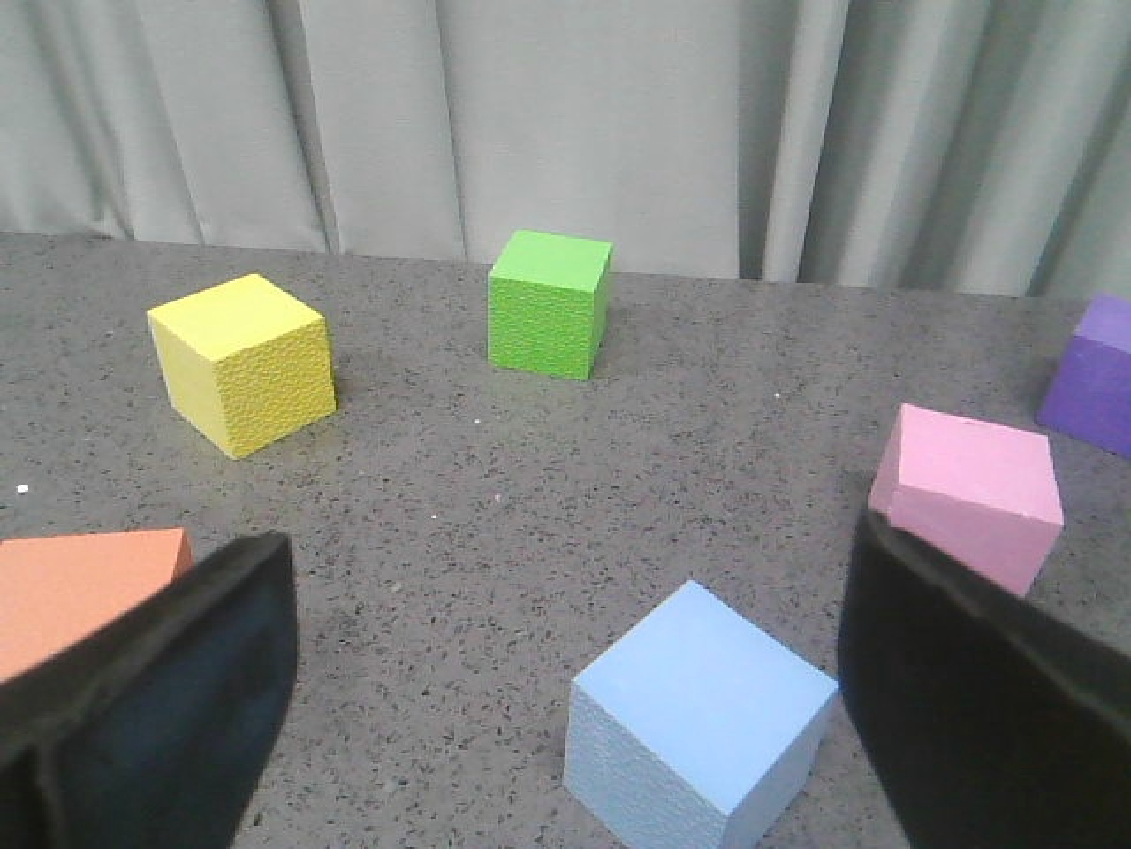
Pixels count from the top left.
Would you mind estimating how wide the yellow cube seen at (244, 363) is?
Approx. 3.5 in

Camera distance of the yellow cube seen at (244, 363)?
Approx. 16.1 in

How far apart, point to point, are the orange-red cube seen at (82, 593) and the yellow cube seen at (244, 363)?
Approx. 5.8 in

